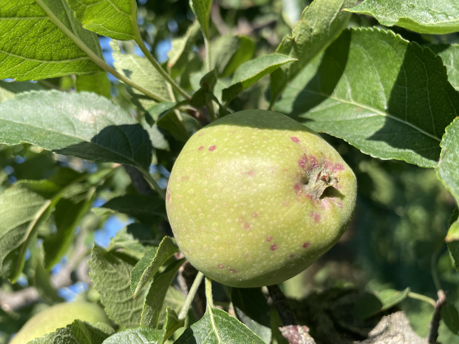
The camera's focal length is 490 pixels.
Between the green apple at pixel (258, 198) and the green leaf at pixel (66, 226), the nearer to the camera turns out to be the green apple.
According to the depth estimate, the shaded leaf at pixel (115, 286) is 19.2 cm from the camera.
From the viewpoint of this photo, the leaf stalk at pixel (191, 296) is 17.6 cm away.
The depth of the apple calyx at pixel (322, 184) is 15.5 cm.
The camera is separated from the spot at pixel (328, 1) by 17.0 cm.
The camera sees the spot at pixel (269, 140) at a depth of 15.4 cm.
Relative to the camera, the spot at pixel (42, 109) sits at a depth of 19.0 cm.
